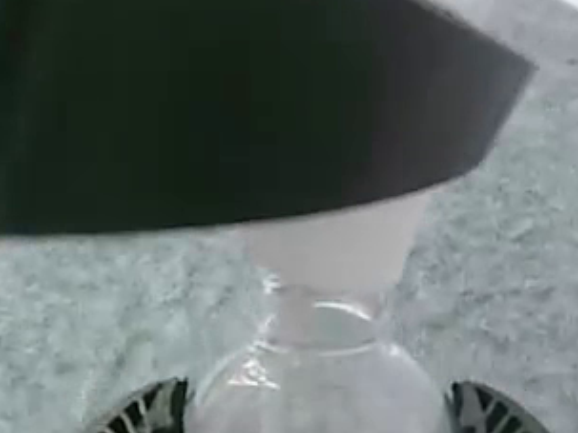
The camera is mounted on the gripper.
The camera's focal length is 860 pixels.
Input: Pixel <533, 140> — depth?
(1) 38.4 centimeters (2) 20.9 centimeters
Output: 1
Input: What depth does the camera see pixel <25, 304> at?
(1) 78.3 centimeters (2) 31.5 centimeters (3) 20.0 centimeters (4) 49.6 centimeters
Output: 2
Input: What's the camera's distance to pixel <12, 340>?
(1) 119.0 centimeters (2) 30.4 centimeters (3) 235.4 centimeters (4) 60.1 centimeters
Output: 2
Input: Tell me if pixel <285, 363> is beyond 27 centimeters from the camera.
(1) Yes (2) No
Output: 2
